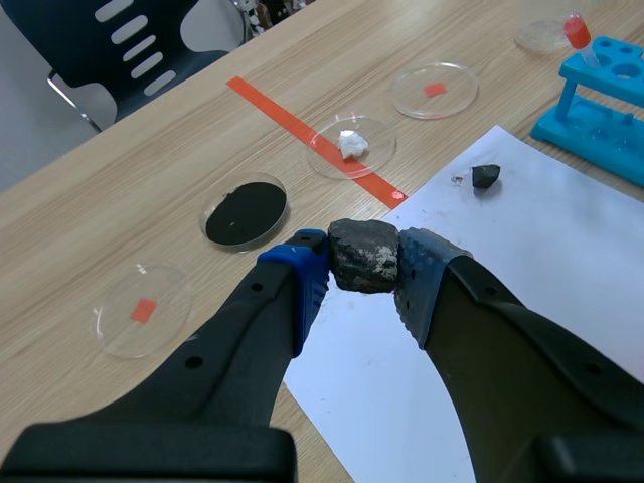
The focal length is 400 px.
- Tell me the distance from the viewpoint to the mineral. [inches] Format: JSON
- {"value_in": 5.4}
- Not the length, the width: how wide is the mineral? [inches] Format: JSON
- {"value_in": 1.0}
